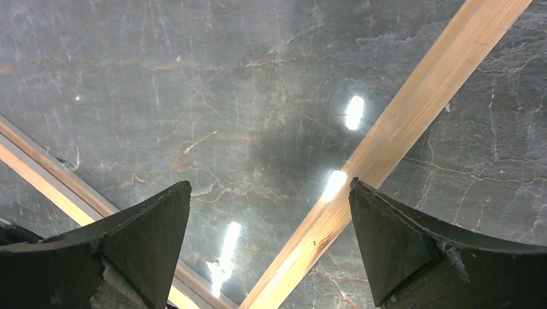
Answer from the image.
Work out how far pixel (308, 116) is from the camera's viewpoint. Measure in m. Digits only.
0.172
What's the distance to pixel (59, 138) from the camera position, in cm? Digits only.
24.7
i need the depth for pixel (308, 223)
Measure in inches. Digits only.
7.4
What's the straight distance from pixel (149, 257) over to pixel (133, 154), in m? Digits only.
0.146
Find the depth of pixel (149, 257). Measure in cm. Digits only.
9.9
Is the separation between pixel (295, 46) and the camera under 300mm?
yep
